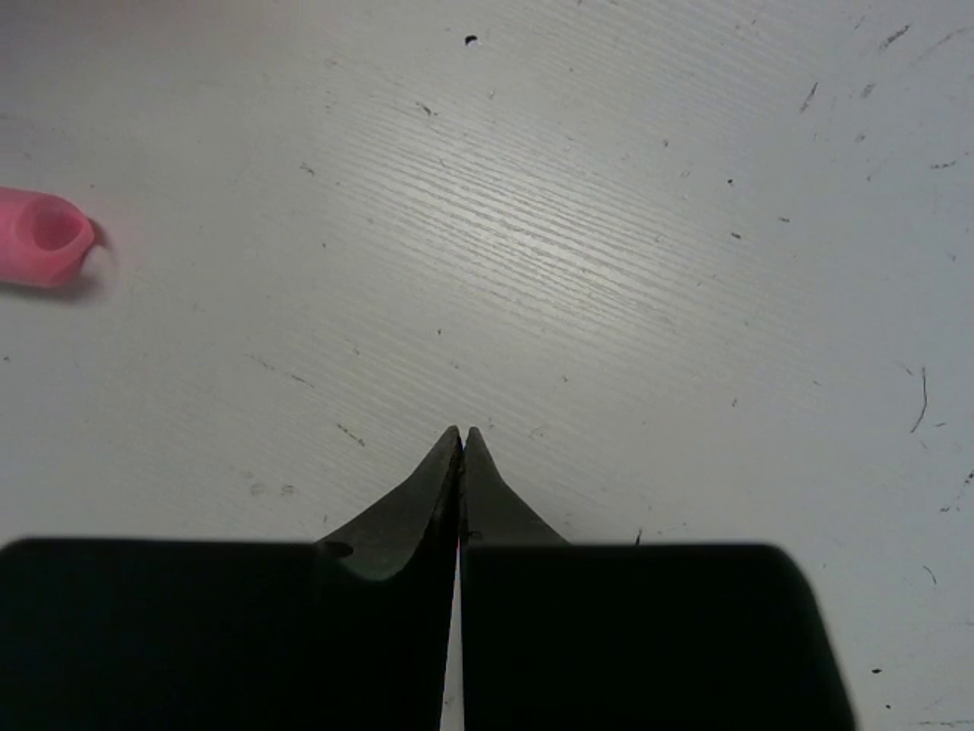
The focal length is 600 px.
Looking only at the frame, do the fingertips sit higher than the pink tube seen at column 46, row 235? No.
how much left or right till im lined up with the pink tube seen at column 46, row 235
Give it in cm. 19.0cm left.
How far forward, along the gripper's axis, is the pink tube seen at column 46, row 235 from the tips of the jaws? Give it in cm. 12.9cm forward.
